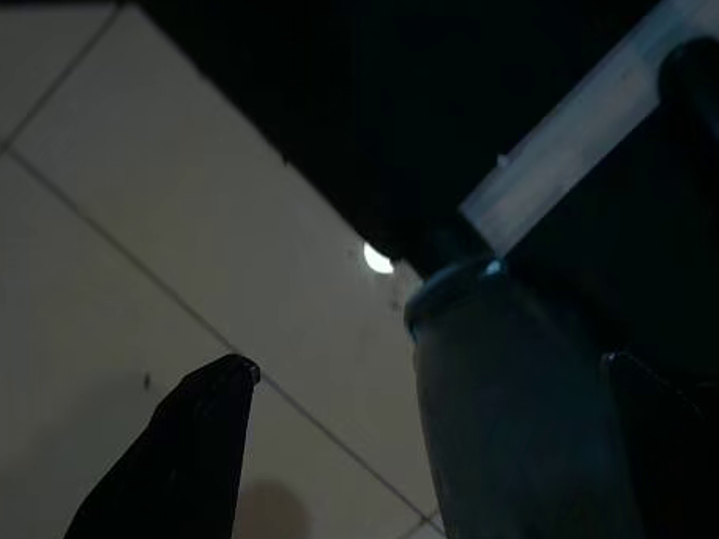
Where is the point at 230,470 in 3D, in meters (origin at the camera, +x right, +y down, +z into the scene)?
(-0.020, 0.031, 0.099)

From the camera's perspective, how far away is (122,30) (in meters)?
0.606

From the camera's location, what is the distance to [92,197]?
64.9 centimetres

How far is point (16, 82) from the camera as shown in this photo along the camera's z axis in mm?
623

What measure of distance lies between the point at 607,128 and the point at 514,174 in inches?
3.90

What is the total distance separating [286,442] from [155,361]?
0.536ft

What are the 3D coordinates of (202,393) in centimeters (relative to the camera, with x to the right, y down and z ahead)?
(-2.2, 1.8, 9.4)

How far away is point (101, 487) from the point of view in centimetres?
7.8

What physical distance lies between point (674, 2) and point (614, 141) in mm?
132

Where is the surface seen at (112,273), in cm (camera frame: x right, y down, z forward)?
(-24.9, 0.4, 66.5)

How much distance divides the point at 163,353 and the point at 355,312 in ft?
0.685

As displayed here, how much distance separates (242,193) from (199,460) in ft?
1.914

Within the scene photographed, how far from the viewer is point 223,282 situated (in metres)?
0.668

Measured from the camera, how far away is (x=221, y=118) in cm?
63.7

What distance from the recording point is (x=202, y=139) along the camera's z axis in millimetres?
638

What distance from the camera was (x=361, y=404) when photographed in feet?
2.327

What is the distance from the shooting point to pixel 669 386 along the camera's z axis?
8.3 cm
